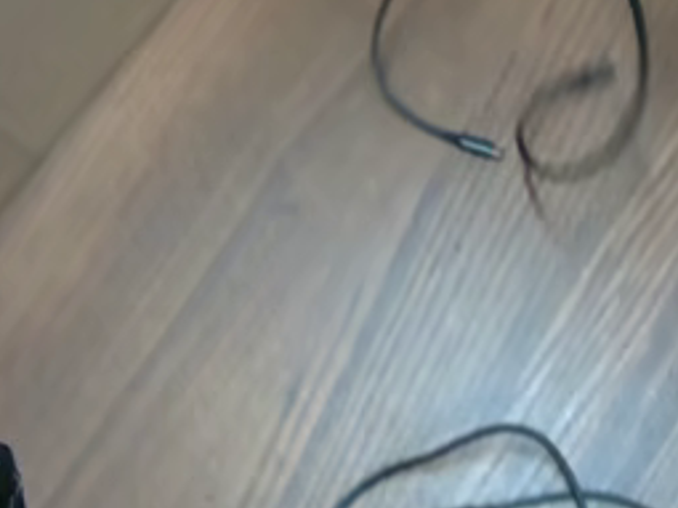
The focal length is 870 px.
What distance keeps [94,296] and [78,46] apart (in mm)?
177

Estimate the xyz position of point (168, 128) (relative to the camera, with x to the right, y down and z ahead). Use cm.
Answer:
(-12.0, -9.1, 63.6)

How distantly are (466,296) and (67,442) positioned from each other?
0.264m

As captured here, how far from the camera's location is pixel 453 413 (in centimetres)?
52.0

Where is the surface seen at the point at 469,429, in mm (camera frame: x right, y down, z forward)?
(78, 103, 515)

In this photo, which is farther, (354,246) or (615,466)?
(354,246)

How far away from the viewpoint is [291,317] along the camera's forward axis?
565 mm

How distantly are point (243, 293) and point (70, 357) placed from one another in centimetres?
11.9

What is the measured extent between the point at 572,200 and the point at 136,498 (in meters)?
0.325

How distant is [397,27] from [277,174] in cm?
13.9

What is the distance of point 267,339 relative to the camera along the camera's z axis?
0.564 meters

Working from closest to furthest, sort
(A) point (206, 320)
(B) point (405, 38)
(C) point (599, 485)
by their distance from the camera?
1. (C) point (599, 485)
2. (A) point (206, 320)
3. (B) point (405, 38)

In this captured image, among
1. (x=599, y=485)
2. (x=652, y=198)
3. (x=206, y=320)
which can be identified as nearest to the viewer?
(x=599, y=485)

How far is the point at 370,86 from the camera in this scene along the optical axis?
2.001 ft

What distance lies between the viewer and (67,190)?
0.637m

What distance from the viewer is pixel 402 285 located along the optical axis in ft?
1.820

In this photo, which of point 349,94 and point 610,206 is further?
point 349,94

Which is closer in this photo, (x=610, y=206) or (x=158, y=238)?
(x=610, y=206)

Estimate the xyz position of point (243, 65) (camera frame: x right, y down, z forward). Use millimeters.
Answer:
(-68, -139, 641)

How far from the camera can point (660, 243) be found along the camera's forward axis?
523mm

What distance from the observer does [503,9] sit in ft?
1.991

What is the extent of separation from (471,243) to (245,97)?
0.201 meters

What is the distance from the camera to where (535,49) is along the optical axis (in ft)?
1.935
